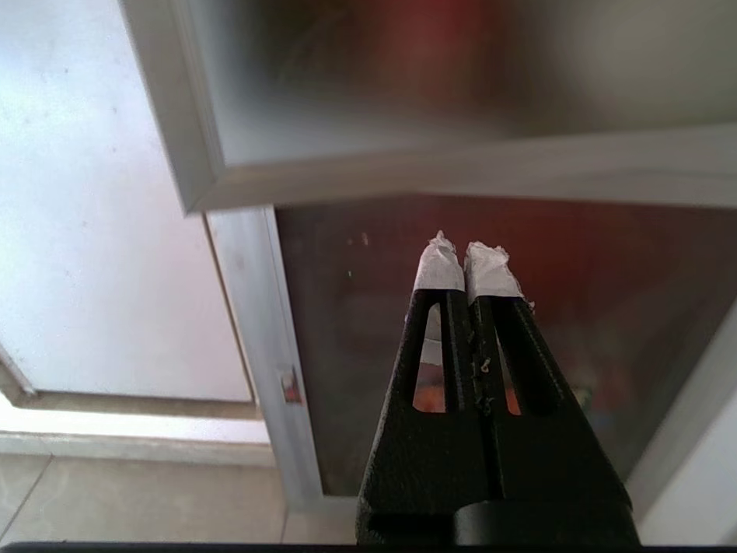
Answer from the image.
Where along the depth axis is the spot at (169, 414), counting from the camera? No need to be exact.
1.17 m.
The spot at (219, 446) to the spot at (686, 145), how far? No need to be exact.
1.15 m.
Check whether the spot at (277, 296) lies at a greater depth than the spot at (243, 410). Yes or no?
No.
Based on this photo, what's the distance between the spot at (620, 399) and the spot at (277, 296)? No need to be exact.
0.50 m.
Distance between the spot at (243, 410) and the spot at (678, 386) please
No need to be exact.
0.89 m.
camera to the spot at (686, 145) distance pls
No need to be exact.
0.44 m.
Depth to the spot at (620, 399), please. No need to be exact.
0.69 m.
